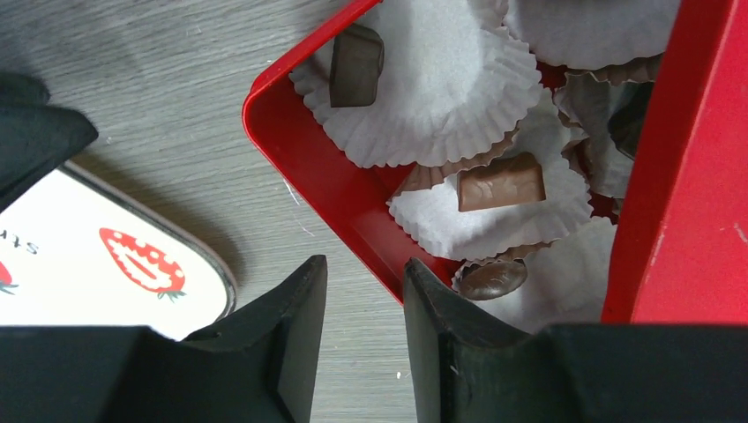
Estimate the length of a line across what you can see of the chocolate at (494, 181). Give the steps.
True size ~ 3.3 cm
Edge pixels: (457, 187), (542, 175)
Apparent size = sqrt((542 - 457)**2 + (187 - 175)**2) = 86 px
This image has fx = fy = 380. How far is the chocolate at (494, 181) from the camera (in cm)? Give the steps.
Depth = focal length * true size / apparent size = 380 * 3.3 / 86 = 14.6 cm
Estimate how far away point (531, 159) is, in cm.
15.2
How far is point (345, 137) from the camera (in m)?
0.16
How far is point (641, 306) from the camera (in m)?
0.10
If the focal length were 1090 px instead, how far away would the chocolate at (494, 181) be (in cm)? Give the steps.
Depth = focal length * true size / apparent size = 1090 * 3.3 / 86 = 41.8 cm
